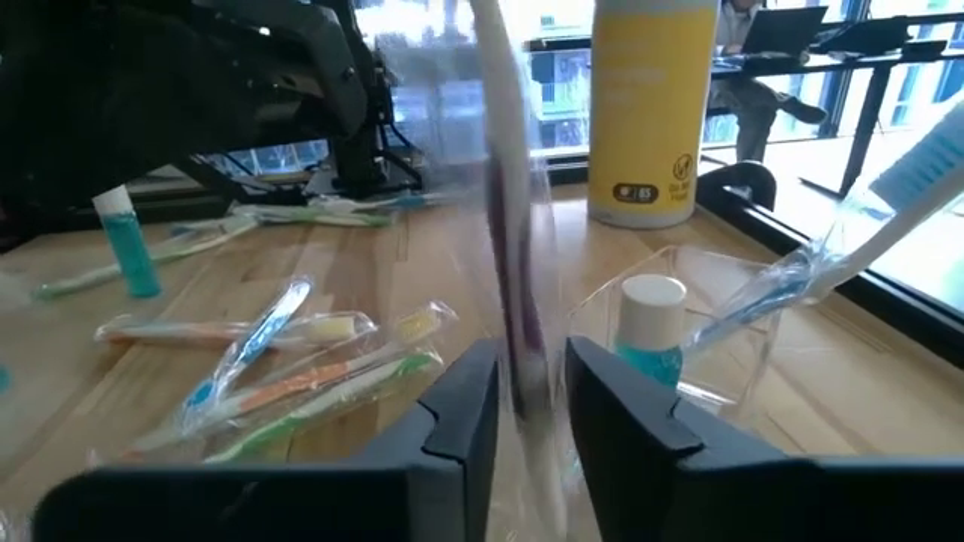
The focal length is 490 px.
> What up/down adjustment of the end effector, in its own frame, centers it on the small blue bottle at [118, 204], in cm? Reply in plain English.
Shift 2.7 cm down.
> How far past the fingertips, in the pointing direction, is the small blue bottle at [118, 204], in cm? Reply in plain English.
26.8 cm from the fingertips.
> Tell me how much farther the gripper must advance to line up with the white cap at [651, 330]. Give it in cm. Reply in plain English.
Approximately 5.4 cm.
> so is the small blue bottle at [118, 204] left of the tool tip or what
yes
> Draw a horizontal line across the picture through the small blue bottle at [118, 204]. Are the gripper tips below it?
Yes.
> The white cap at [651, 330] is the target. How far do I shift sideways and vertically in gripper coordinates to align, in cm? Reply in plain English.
Move the gripper 4.5 cm right and 2.3 cm down.
